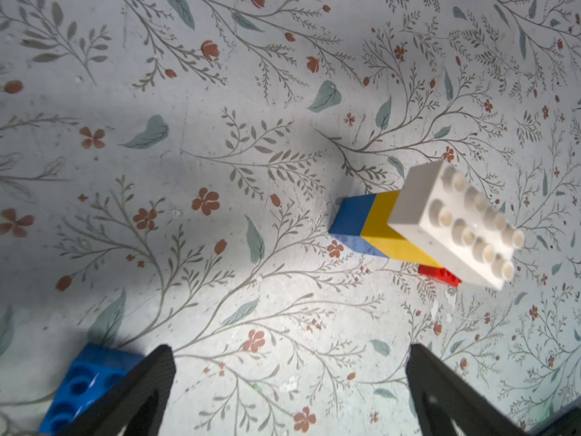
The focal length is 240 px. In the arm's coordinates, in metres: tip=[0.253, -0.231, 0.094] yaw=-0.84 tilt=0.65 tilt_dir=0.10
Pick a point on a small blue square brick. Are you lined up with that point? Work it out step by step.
Small blue square brick: pixel (101, 365)
Spot straight below the gripper: (240, 301)
Gap right in the picture ≈ -0.075 m
Gap up in the picture ≈ -0.018 m
Picture right, in the arm's axes = (cos(yaw), sin(yaw)) = (cos(-0.84), sin(-0.84)) = (0.667, -0.745)
Picture up, in the arm's axes = (-sin(yaw), cos(yaw)) = (0.745, 0.667)
Move = gap right * picture right + gap up * picture up = -0.075 * (0.667, -0.745) + (-0.018) * (0.745, 0.667) = (-0.063, 0.044) m
New position = tip + move = (0.253, -0.231) + (-0.063, 0.044) = (0.190, -0.187) m
Length of the move = sqrt((-0.063)^2 + 0.044^2) = 0.077 m
Lined up (within 0.02 m)? 0.077 >= 0.02, so no
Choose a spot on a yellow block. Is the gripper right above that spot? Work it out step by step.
Yellow block: pixel (380, 235)
Spot straight below the gripper: (240, 301)
Gap right in the picture ≈ 0.068 m
Gap up in the picture ≈ 0.043 m
Picture right, in the arm's axes = (cos(yaw), sin(yaw)) = (cos(-0.84), sin(-0.84)) = (0.667, -0.745)
Picture up, in the arm's axes = (-sin(yaw), cos(yaw)) = (0.745, 0.667)
Move = gap right * picture right + gap up * picture up = 0.068 * (0.667, -0.745) + 0.043 * (0.745, 0.667) = (0.077, -0.022) m
New position = tip + move = (0.253, -0.231) + (0.077, -0.022) = (0.330, -0.253) m
Length of the move = sqrt(0.077^2 + (-0.022)^2) = 0.080 m
Lined up (within 0.02 m)? 0.080 >= 0.02, so no
